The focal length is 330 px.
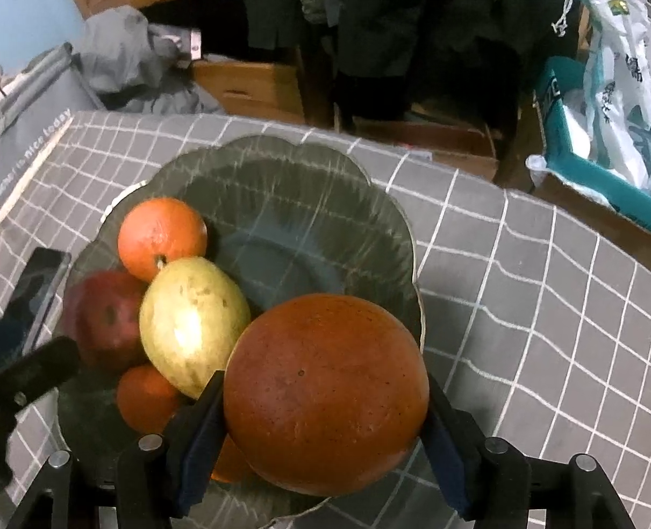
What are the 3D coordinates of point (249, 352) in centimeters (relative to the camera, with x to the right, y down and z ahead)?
(-2.1, 2.5, 8.9)

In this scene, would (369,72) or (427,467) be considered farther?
(369,72)

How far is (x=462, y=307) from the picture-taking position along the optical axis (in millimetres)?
175

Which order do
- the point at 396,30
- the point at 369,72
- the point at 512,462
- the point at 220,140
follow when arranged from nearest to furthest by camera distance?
the point at 512,462 → the point at 220,140 → the point at 396,30 → the point at 369,72

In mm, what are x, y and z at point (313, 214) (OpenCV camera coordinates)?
(-8, -35, 230)

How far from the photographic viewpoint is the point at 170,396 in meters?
0.162

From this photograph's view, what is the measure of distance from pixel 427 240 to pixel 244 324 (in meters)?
0.124

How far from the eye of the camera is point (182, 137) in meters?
0.289

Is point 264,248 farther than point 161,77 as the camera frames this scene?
No

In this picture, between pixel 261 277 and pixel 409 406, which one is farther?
pixel 261 277

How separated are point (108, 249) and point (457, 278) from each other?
241 millimetres

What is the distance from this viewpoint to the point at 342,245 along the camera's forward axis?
21.5cm

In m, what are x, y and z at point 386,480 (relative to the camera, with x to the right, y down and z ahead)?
(0.030, 0.104, 0.134)

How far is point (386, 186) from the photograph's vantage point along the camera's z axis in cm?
22.6

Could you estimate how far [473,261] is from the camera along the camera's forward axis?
0.188m

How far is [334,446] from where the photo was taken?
73 millimetres

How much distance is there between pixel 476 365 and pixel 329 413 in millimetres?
115

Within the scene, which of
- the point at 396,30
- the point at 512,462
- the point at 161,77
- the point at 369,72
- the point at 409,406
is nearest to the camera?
the point at 512,462

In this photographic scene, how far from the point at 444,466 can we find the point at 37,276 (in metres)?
0.382

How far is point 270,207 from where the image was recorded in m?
0.241

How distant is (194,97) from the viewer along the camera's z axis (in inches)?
28.63

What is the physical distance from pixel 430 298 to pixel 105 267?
22.2 cm

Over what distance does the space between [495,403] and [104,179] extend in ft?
1.336
